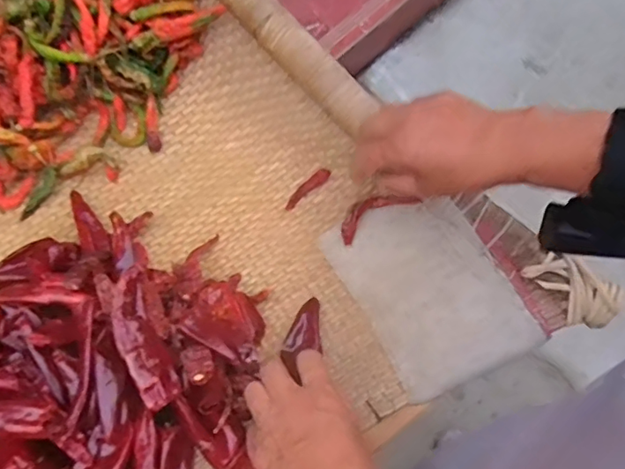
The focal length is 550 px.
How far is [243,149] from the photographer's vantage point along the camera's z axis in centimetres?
57.6

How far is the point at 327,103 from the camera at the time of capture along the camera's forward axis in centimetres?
52.7

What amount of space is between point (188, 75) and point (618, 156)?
43.8cm

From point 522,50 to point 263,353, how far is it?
1.585 meters

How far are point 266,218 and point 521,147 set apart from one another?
25.9cm

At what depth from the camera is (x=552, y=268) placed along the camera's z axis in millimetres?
479

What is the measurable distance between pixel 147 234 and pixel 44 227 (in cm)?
10.0

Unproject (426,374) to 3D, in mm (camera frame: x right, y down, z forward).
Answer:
(93, 115, 449)

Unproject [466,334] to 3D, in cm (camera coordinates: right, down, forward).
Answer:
(13.0, 8.4, 46.1)

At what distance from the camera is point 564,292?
47.5 centimetres

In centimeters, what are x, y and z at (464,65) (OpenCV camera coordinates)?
(46.3, -51.5, 166.4)

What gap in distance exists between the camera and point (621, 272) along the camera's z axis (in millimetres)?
1403

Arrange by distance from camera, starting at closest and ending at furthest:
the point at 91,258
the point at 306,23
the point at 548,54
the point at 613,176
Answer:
the point at 613,176 → the point at 91,258 → the point at 306,23 → the point at 548,54

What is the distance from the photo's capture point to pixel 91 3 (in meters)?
0.550

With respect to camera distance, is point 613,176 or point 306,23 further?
point 306,23

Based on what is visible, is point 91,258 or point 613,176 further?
point 91,258

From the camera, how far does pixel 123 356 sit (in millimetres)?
400

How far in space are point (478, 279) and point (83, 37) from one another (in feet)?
1.475

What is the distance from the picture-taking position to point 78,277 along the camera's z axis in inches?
17.70

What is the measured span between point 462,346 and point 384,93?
1.265m

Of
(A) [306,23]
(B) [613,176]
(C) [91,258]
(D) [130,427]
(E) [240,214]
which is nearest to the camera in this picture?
(B) [613,176]

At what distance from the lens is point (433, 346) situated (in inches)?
18.10
